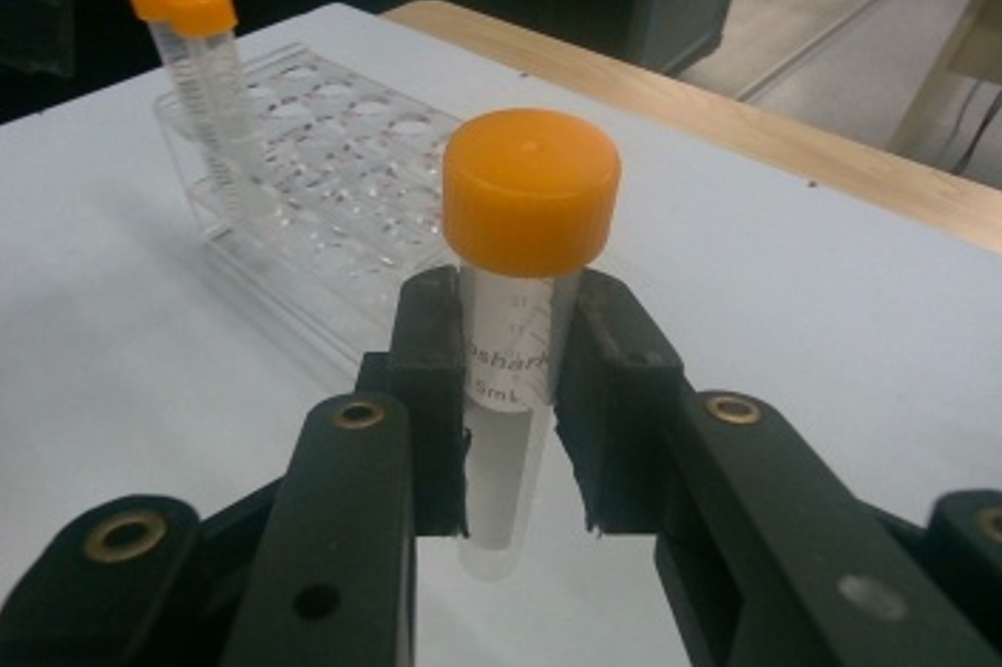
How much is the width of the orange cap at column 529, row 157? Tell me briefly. Maybe 0.7 inches.
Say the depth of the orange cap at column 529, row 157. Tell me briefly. Estimated at 2.4 inches.
